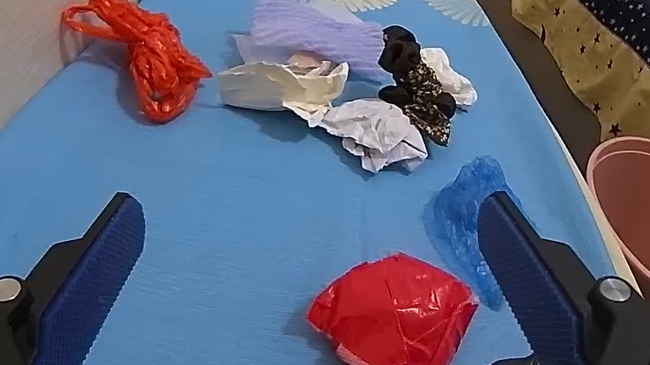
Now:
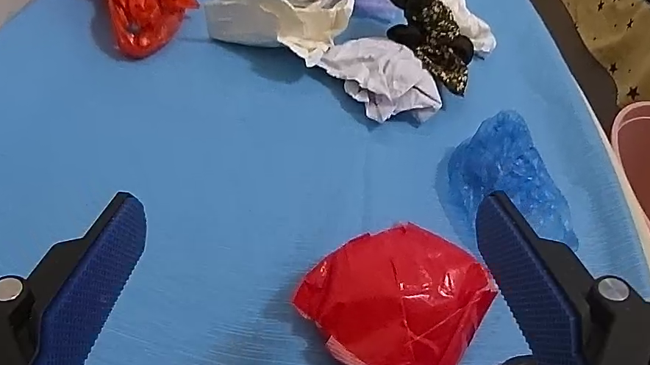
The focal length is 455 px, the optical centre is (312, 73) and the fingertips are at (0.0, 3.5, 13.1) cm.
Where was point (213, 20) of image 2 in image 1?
[226, 89]
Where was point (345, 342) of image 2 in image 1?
[351, 348]
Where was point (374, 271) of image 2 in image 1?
[372, 291]
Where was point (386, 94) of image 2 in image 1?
[378, 148]
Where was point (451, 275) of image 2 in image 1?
[437, 292]
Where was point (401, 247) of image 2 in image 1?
[394, 272]
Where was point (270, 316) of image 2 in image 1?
[287, 333]
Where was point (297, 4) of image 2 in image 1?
[298, 72]
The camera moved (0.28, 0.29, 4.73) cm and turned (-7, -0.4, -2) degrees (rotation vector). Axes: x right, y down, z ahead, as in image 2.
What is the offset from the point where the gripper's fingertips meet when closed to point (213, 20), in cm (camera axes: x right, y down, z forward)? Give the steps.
Same point in image 1: (226, 89)
Lens distortion: too large to triangulate
Depth: about 31.7 cm
Right of the camera: about -7.1 cm
Down from the camera: about -3.7 cm
Offset = (right, down, depth) - fingertips = (-7.1, -3.7, 31.7) - (0.0, 3.5, 13.1) = (-7.1, -7.2, 18.6) cm
Is that point where the fingertips would close? no
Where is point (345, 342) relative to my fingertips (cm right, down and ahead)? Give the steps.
Same point in image 1: (351, 348)
Lens distortion: too large to triangulate
Depth: about 15.4 cm
Right of the camera: about 1.3 cm
Down from the camera: about 10.5 cm
Offset = (right, down, depth) - fingertips = (1.3, 10.5, 15.4) - (0.0, 3.5, 13.1) = (1.3, 7.0, 2.3) cm
Is that point where the fingertips would close? no
